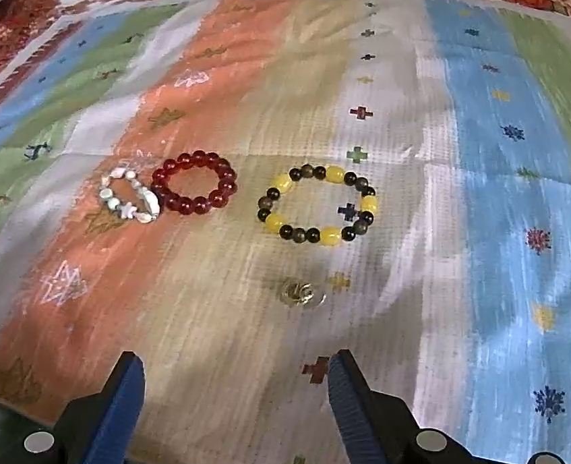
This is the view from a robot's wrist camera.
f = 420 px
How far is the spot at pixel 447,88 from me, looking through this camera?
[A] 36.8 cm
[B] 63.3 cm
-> A
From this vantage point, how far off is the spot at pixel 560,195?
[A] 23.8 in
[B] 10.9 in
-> B
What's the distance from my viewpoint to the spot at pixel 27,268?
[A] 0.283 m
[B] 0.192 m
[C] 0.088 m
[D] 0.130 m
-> A
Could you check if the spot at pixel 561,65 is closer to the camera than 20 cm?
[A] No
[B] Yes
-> A
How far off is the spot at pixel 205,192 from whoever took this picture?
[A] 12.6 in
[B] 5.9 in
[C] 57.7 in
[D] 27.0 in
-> A
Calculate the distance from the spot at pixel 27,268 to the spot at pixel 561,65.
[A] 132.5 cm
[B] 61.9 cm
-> B
